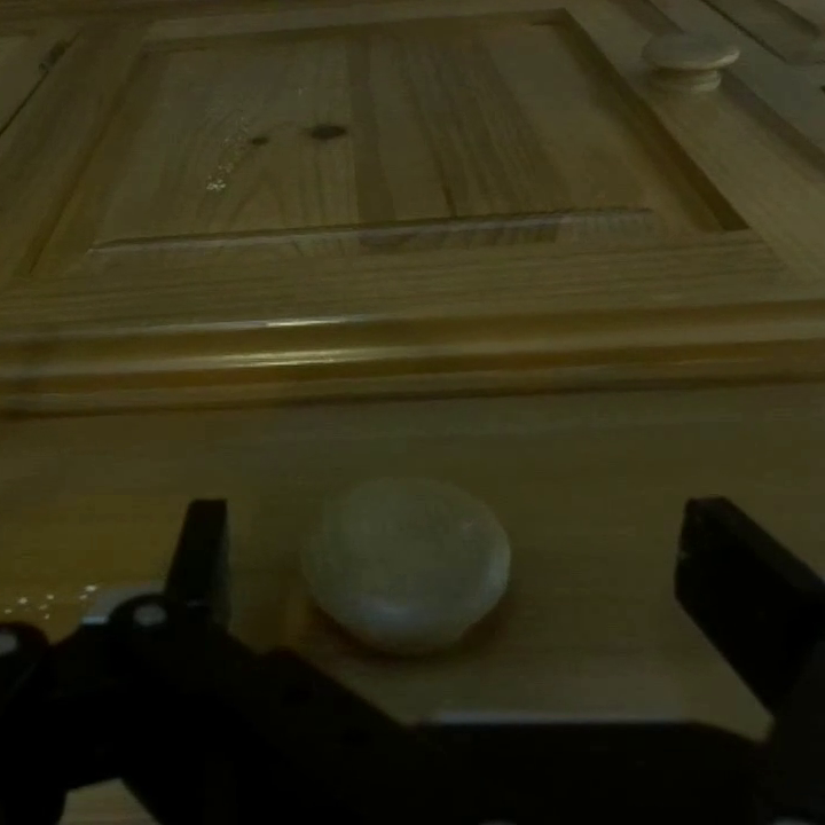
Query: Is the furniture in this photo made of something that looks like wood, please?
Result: Yes, its surface has a visible wood grain.
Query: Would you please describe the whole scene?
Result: The view looks up close at wooden furniture with a framed panel above and a smooth, flat front below, each with a rounded knob. A dark gripper reaches in from the bottom, with a finger on either side of the nearer knob. The lighting is dim, with faint reflections on the polished wood.
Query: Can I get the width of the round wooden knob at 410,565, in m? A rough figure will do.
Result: 0.04
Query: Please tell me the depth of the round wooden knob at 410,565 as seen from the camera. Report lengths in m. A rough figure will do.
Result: 0.18
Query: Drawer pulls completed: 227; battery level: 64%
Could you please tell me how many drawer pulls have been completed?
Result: 227 drawer pulls have been completed.
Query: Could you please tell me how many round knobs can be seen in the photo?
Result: Two round knobs.
